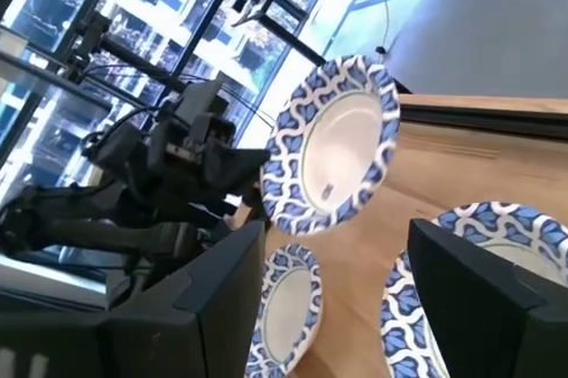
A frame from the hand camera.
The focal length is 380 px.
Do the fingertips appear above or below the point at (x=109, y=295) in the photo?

above

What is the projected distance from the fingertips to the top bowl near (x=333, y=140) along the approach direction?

0.295 m

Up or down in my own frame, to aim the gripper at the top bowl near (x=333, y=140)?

down

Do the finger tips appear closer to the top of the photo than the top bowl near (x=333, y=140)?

no

